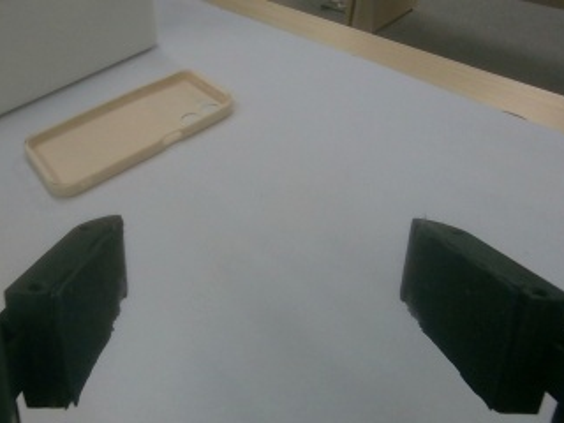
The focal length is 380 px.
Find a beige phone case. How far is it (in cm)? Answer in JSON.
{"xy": [108, 138], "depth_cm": 32.1}
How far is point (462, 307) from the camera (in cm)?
7.7
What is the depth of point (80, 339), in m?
0.07
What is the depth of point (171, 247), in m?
0.25
